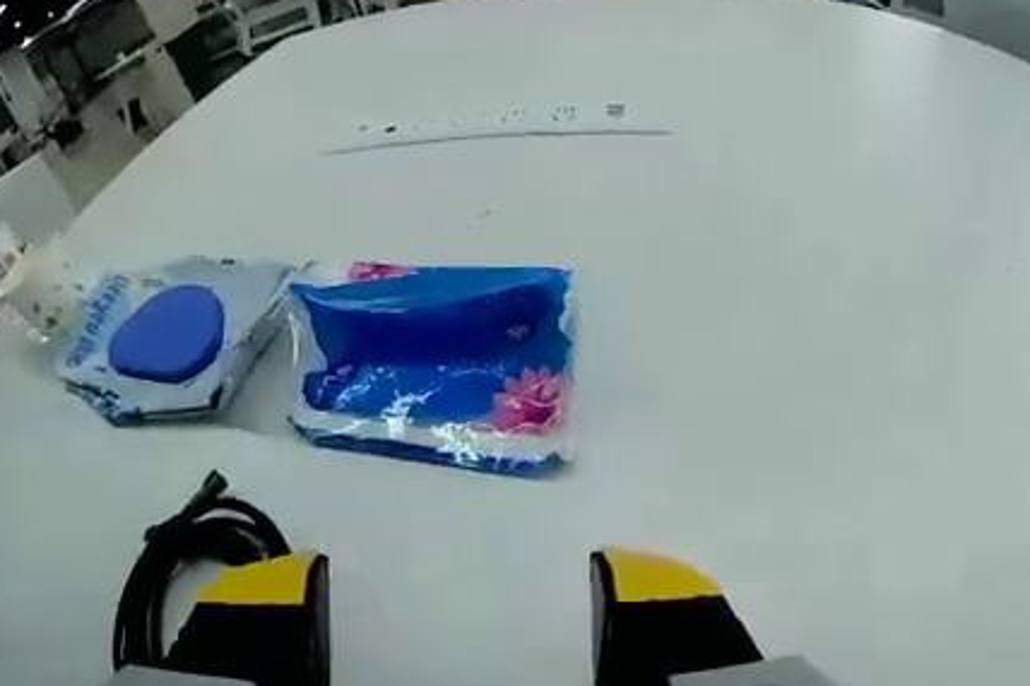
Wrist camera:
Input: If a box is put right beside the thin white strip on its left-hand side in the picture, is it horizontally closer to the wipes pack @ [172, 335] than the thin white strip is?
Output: yes
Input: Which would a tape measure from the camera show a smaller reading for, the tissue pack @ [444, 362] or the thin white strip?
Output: the tissue pack
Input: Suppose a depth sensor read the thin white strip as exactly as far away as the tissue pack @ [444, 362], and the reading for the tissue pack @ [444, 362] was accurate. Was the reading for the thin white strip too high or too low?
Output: too low
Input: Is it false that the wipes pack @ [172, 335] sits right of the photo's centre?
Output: yes
